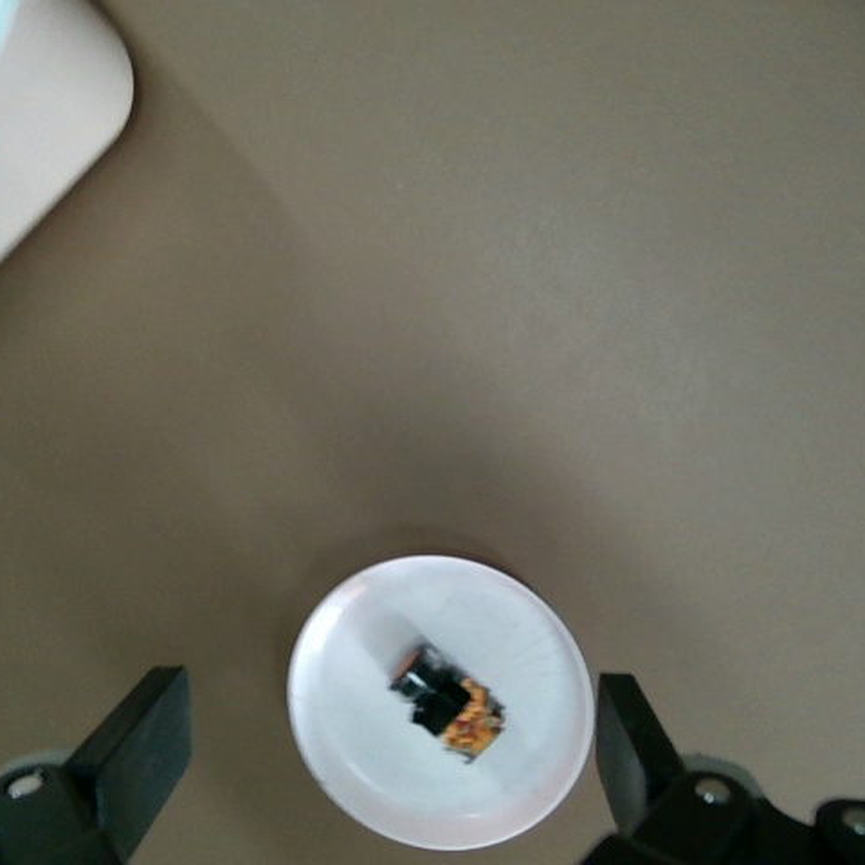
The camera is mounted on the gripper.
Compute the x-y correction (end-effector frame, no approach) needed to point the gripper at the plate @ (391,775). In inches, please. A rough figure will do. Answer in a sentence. The gripper is lined up with the plate once it moves 1 inch left and 7 inches down.
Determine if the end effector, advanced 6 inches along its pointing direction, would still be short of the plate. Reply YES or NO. YES
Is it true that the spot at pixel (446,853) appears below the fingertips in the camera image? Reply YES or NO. YES.
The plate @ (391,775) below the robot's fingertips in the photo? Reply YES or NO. YES.
